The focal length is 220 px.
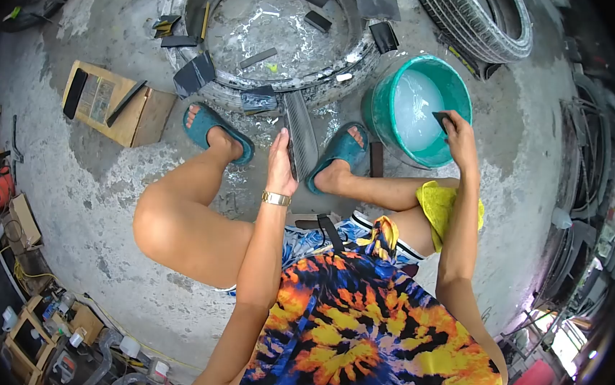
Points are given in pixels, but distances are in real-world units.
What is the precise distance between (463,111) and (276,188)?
543 mm

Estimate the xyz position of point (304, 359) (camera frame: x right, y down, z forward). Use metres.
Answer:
(-0.001, 0.197, 0.208)

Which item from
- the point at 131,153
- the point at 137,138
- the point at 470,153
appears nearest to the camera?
the point at 470,153

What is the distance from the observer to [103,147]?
0.564 meters

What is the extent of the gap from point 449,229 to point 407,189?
0.158m

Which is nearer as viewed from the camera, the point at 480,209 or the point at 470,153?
the point at 470,153

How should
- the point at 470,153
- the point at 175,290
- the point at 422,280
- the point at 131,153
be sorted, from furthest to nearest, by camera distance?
the point at 422,280
the point at 175,290
the point at 131,153
the point at 470,153

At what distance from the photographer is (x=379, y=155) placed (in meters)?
0.716

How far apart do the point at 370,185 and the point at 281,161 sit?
272 millimetres

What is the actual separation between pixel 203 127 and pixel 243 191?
10.08 inches

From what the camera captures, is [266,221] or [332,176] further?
[332,176]

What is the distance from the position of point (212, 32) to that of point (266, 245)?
0.662 meters

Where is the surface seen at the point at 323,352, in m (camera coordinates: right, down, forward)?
(0.022, 0.198, 0.222)

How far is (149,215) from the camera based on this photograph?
0.240 metres

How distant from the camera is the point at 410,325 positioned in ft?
0.850

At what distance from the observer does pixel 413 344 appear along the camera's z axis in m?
0.214

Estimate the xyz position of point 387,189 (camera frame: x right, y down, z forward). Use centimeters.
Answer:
(19.9, -0.7, 53.1)

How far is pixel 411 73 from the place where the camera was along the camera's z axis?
20.34 inches

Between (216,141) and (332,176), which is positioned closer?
(216,141)

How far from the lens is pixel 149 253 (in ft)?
0.799

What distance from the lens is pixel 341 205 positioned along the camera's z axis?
0.781m

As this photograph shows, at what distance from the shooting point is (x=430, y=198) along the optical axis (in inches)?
16.78

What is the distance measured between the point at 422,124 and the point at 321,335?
1.924 feet
